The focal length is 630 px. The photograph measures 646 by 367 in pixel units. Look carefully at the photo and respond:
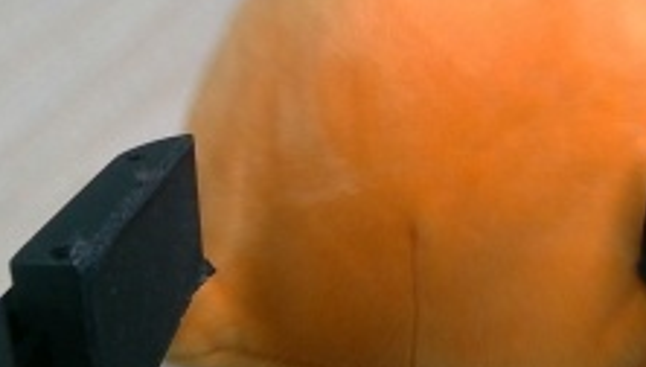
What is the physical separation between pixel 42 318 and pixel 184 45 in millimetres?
187

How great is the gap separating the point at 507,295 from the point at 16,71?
0.199 m

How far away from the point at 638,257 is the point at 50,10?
23.8 centimetres

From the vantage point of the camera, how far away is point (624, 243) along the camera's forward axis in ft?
0.317

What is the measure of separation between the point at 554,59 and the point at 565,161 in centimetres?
2.2

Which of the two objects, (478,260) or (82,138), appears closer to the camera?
(478,260)

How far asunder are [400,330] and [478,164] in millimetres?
33

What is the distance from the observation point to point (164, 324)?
0.282 ft

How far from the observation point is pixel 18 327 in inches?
2.65

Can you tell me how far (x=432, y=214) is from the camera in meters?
0.111

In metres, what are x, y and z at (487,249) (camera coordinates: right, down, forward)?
(0.030, 0.012, 0.113)

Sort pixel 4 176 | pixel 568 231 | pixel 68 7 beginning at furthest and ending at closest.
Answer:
1. pixel 68 7
2. pixel 4 176
3. pixel 568 231

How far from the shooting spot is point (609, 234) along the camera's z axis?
3.80 inches

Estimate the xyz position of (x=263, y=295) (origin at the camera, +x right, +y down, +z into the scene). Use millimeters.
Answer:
(-10, 18, 107)

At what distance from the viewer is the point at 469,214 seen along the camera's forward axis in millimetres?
114

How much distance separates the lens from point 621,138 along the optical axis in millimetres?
98

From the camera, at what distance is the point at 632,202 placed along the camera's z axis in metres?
0.097

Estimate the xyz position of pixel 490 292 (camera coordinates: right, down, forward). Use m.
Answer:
(0.030, 0.019, 0.113)

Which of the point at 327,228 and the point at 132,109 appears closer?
the point at 327,228

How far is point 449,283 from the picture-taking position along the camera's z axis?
0.114 meters

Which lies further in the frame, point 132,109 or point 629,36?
point 132,109

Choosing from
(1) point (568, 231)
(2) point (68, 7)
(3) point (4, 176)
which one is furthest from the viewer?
(2) point (68, 7)

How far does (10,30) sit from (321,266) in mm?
202
